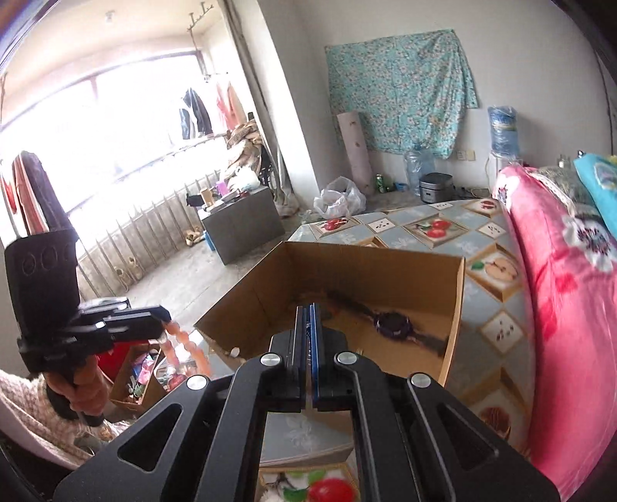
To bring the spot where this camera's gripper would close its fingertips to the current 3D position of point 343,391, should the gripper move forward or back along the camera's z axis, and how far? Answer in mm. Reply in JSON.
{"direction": "back", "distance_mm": 60}

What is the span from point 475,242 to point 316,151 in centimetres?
169.5

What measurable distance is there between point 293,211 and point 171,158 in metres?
1.490

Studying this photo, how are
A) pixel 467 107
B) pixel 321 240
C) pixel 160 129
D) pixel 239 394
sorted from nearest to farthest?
1. pixel 239 394
2. pixel 321 240
3. pixel 467 107
4. pixel 160 129

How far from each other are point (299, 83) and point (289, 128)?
0.411 metres

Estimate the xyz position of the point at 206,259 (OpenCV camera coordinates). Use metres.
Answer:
(-0.845, 0.033, 1.900)

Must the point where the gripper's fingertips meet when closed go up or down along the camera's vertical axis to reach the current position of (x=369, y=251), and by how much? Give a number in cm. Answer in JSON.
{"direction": "up", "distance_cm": 4.2}

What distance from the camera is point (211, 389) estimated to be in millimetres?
67

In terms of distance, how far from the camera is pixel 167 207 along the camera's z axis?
221.6 centimetres

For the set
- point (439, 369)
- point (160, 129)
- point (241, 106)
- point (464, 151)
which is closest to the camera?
point (439, 369)

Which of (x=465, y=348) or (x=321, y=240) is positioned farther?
(x=321, y=240)

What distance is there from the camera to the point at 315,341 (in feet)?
0.313

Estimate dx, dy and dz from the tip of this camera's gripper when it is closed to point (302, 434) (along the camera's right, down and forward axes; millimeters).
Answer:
(-6, 184, 104)

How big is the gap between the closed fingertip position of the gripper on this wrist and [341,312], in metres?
0.274

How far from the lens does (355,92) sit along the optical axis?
1743mm

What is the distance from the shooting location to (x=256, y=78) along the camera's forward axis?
155.1 cm

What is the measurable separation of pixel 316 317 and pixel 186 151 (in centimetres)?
277.2

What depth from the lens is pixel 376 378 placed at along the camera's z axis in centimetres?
7.0

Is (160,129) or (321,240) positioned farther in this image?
(160,129)

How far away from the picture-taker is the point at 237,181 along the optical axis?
6.158 ft

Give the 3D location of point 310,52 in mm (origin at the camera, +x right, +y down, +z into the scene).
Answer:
(42, -1878, 1601)

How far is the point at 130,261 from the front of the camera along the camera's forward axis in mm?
1931

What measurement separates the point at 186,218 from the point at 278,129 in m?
1.435

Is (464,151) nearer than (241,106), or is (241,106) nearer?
(464,151)

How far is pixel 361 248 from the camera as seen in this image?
0.338m

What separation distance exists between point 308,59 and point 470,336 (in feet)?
7.608

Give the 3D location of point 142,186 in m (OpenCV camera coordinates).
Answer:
(-1.673, -0.711, 1.939)
